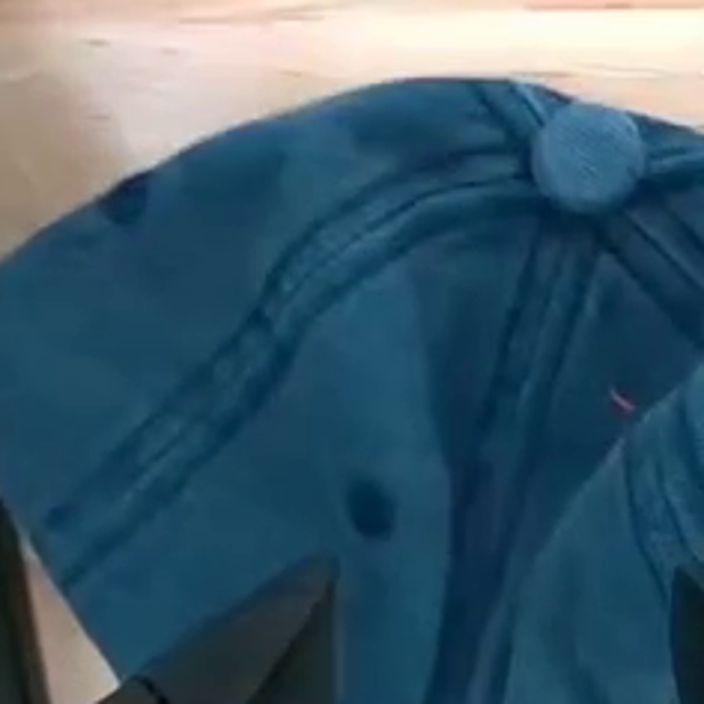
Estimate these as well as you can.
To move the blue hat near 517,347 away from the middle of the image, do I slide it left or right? right
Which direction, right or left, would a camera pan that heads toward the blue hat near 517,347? right
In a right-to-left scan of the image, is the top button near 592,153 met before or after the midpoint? before
